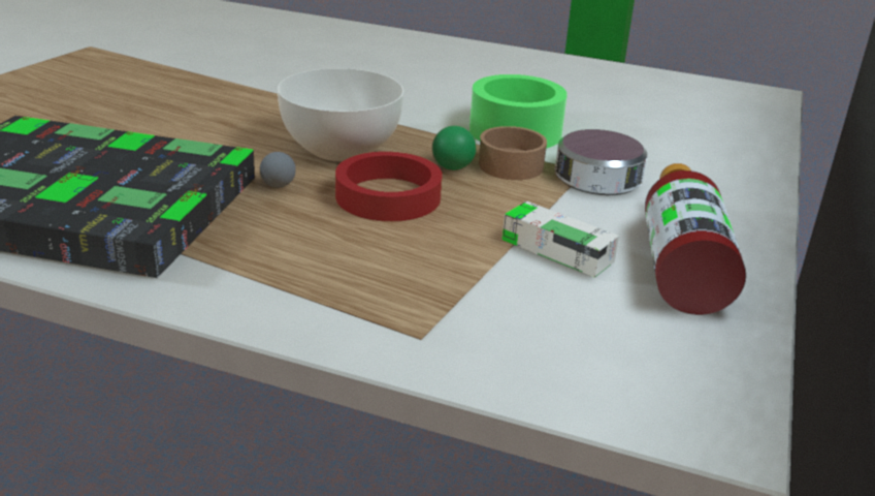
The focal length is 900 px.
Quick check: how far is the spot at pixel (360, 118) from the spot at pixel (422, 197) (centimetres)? 10.8
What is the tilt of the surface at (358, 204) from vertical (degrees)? 0
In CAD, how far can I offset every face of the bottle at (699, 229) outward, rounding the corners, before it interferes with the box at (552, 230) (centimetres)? 2.4
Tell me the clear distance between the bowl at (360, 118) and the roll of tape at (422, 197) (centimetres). 1.2
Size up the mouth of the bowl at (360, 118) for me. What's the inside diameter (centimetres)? 11.9
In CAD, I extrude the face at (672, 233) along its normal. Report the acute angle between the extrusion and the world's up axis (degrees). 45
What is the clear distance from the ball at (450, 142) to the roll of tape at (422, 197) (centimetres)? 2.2
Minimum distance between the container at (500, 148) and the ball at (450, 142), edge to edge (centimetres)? 0.5
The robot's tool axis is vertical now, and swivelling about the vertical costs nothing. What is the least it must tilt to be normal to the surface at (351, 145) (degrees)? 63
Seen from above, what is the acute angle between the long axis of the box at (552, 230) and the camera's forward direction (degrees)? 54
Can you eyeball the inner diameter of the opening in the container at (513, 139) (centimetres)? 5.7
